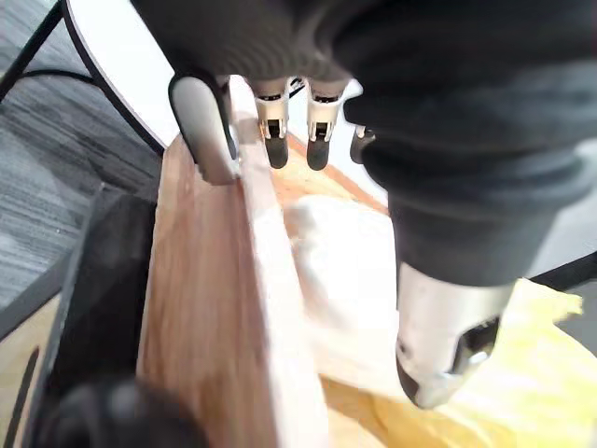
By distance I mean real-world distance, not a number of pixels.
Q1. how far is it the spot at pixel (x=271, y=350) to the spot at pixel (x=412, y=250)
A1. 1.7 in or so.

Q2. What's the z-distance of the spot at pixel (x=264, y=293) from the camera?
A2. The spot at pixel (x=264, y=293) sits about 3.2 in away.

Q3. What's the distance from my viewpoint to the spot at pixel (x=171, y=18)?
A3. It's 2.6 in away.

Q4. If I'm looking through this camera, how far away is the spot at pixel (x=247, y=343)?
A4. Depth: 3.1 in.

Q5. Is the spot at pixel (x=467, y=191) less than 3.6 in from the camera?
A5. yes

